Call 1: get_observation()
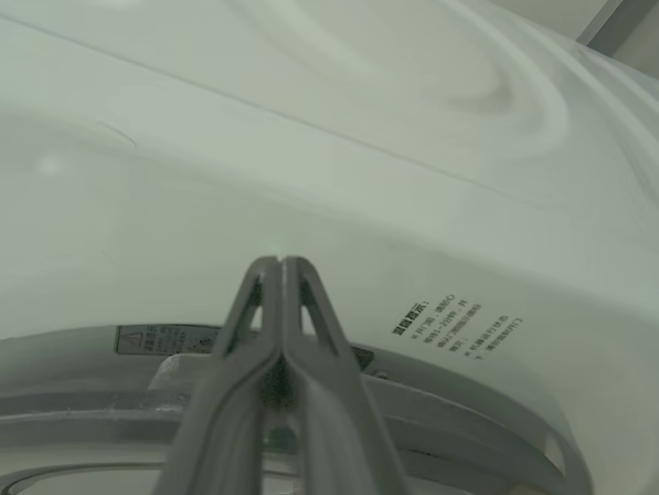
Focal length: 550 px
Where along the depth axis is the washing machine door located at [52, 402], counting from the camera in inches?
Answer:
6.9 inches
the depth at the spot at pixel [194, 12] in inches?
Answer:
8.3 inches
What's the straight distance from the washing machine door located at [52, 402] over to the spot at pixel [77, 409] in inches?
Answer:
0.4 inches
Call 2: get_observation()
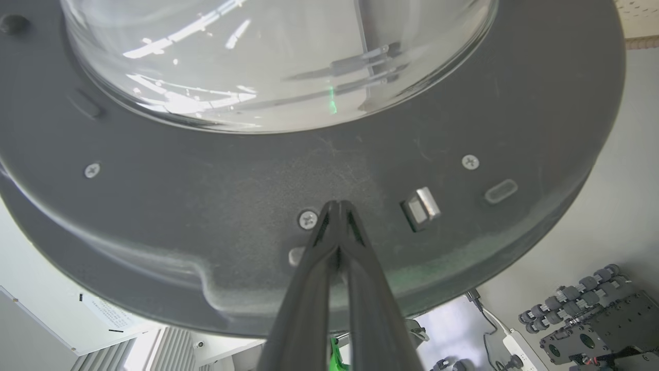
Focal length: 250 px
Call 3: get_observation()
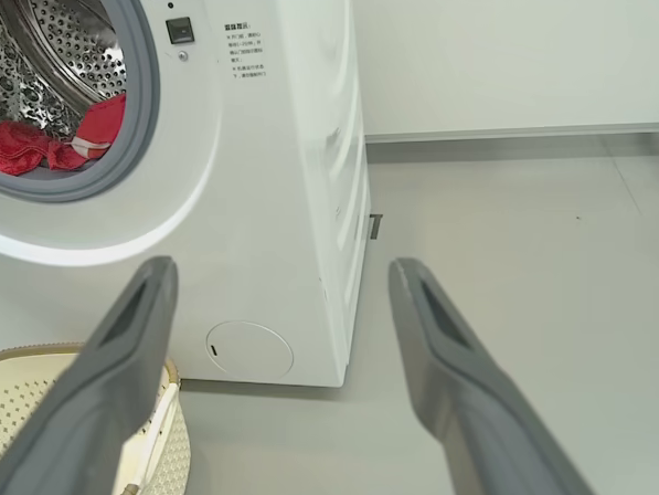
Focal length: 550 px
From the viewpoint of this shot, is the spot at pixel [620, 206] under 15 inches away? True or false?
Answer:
False
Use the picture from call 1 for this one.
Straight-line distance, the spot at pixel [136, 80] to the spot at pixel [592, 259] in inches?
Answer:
7.2 inches
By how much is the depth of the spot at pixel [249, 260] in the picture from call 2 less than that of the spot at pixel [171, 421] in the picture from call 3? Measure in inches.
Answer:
14.2 inches
